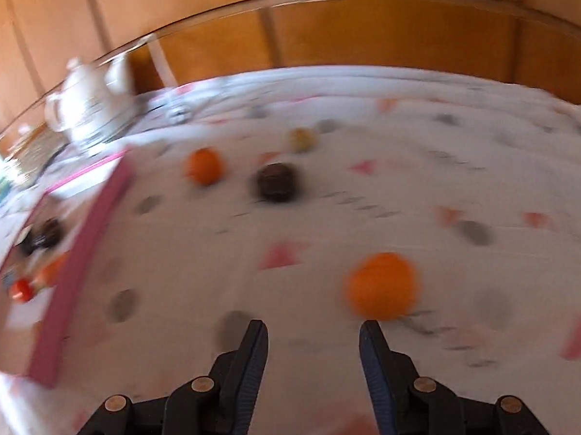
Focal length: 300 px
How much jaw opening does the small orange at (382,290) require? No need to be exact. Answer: 40 mm
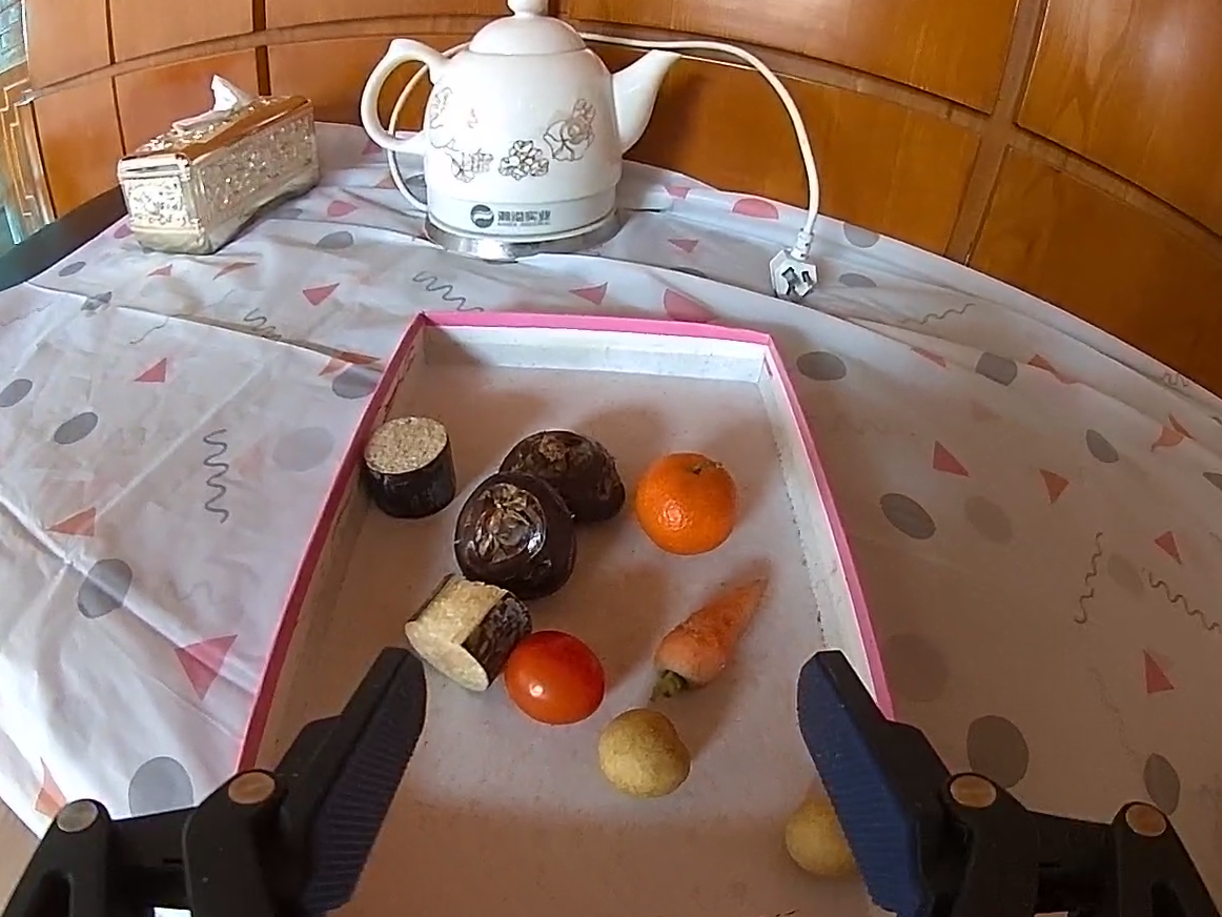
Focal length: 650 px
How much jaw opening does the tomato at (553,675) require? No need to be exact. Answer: 31 mm
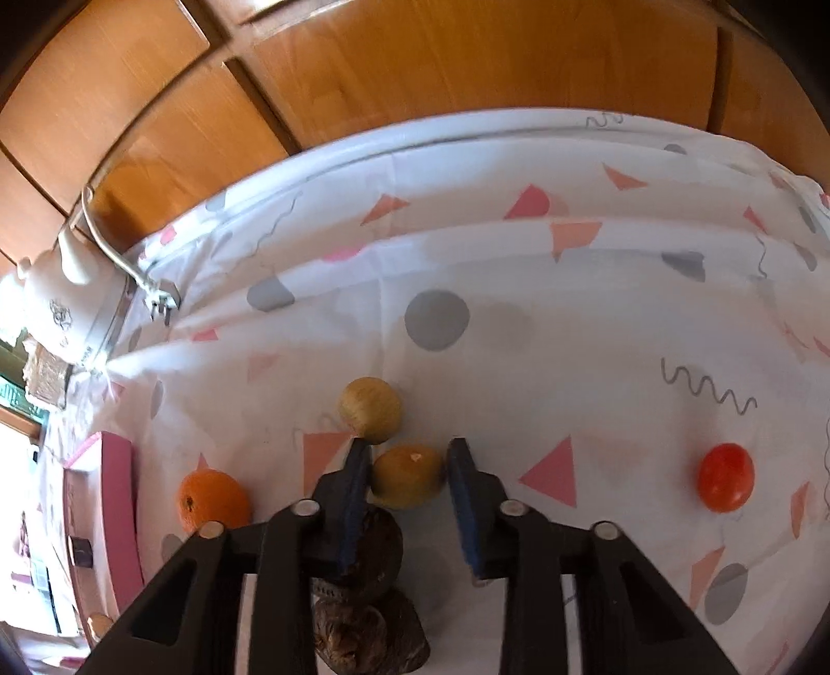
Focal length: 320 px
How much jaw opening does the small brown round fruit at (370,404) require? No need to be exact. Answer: 27 mm
